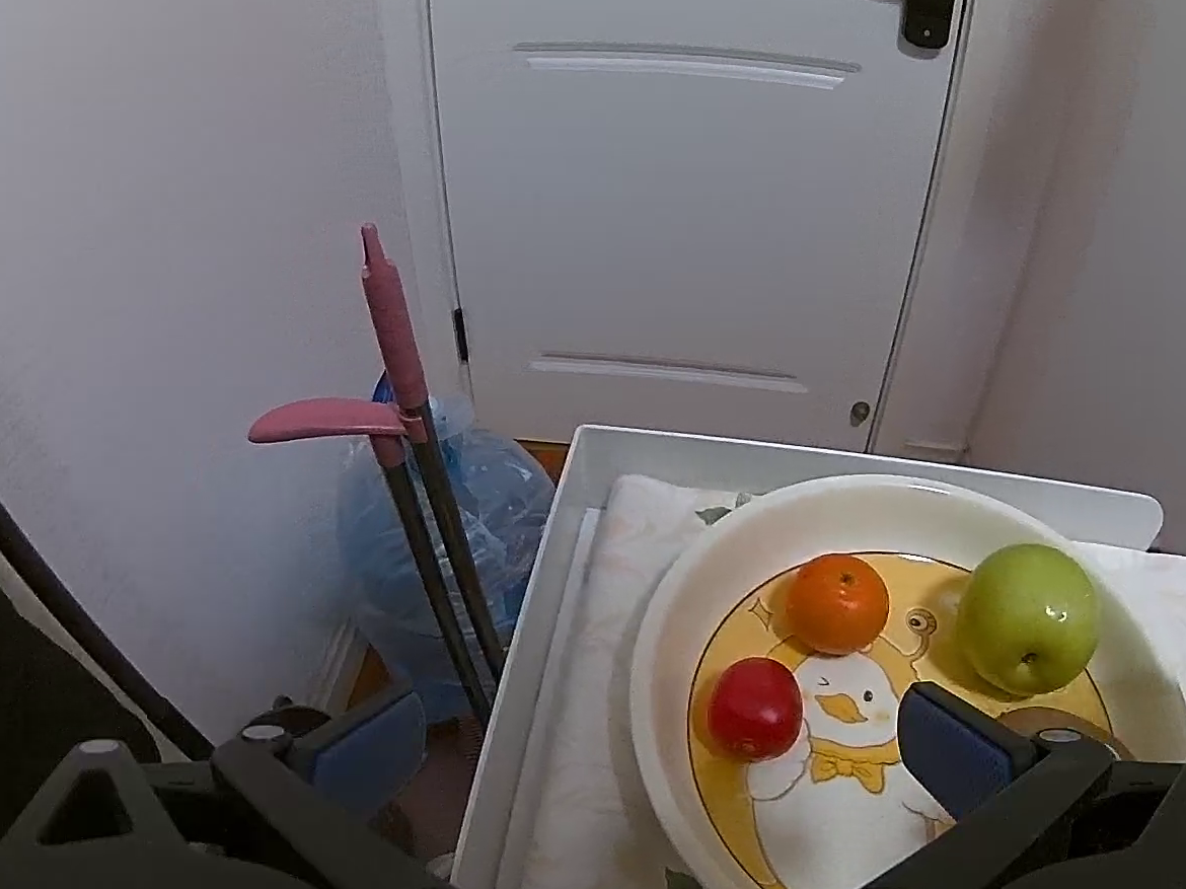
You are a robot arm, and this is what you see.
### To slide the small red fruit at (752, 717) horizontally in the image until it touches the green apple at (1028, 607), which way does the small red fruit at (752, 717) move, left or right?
right

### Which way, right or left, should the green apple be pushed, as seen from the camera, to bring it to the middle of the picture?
left

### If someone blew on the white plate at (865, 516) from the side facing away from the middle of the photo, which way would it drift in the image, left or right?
left

